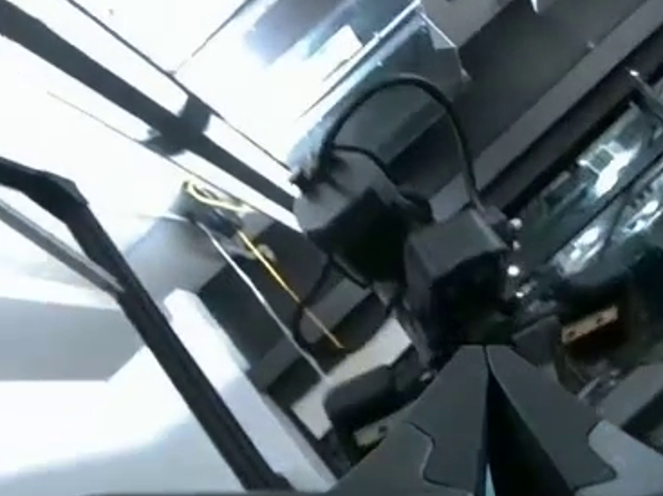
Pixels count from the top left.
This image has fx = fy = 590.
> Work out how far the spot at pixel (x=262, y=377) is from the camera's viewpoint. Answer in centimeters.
460.7
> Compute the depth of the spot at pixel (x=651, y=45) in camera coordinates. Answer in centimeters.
373.9
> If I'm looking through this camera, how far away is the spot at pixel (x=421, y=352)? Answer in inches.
12.1
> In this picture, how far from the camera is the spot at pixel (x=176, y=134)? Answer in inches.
110.8
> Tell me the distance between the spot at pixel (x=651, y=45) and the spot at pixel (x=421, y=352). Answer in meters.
4.288
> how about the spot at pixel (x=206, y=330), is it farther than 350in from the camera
No.
